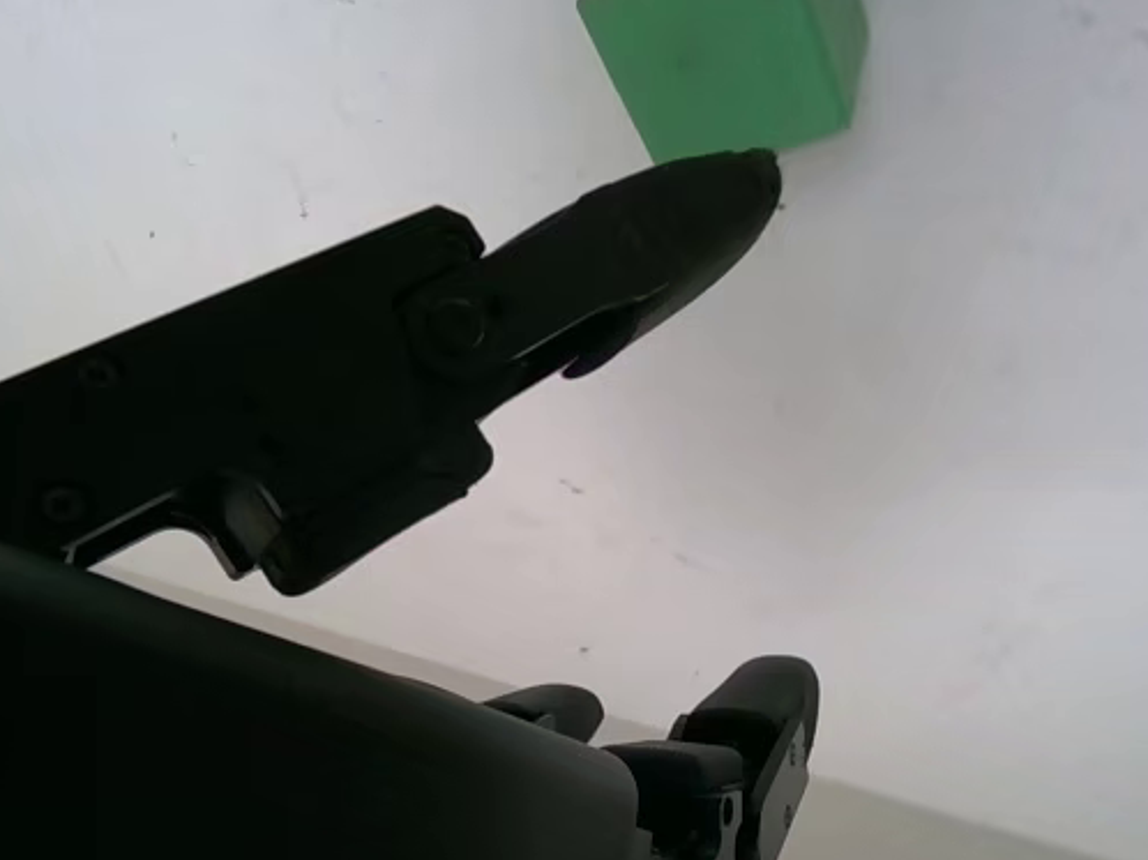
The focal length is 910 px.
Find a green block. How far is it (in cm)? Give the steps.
Position in the image: (715, 63)
Edge pixels: (609, 71), (858, 71)
Apparent size = 858 − 609 = 249 px
Physical size ≈ 5.9 cm
Distance = focal length × physical size / apparent size = 910 × 5.9 / 249 = 21.6 cm
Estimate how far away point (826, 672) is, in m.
0.513
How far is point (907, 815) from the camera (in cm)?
64.2
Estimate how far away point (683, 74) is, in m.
0.205
